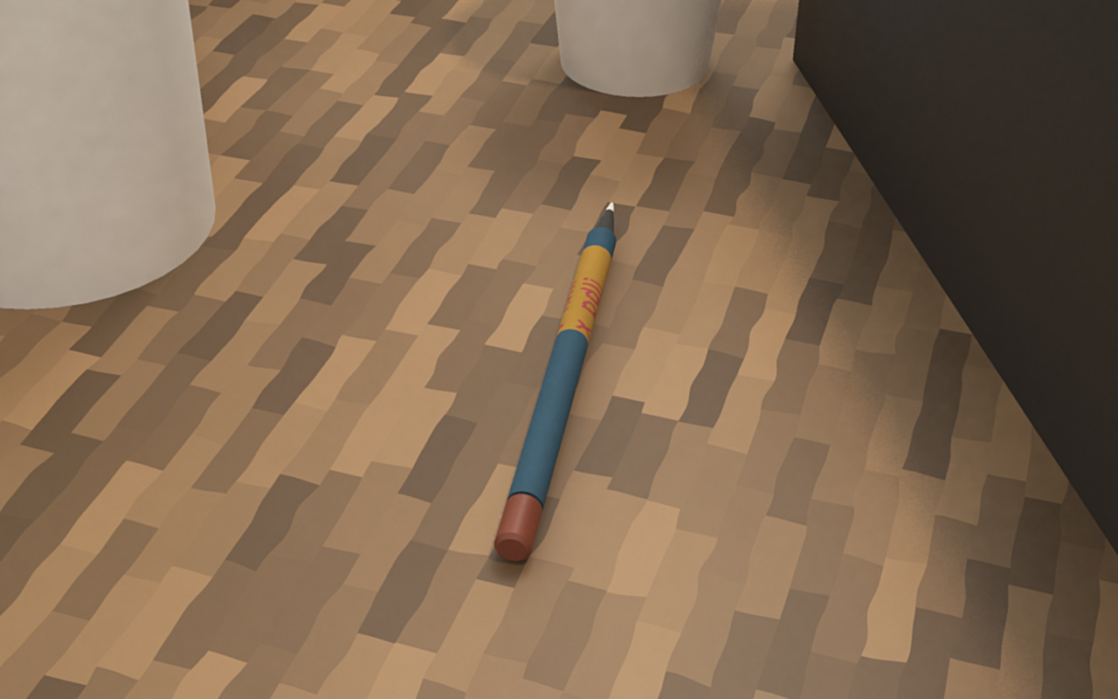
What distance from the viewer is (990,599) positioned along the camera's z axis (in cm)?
34.8

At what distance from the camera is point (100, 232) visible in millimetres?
424

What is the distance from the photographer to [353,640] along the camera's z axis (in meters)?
0.337

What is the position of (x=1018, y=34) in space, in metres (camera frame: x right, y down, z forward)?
(0.107, -0.073, 0.383)

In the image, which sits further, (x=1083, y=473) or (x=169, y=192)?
(x=169, y=192)

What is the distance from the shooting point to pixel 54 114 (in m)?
0.401

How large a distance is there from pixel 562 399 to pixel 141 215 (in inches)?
4.98

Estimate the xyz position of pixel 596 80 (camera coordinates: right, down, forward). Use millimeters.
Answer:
(12, -87, 531)

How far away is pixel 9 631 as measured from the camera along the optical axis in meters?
0.338

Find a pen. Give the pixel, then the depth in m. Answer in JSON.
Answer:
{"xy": [555, 396], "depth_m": 0.390}

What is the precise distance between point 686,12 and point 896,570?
0.223 meters

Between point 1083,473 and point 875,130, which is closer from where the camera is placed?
point 1083,473

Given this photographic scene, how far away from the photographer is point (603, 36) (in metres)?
0.518

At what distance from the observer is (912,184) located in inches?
18.01

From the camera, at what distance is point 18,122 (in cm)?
39.9

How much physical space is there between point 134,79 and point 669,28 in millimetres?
179

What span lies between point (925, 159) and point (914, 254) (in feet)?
0.090

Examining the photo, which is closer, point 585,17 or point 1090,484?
point 1090,484
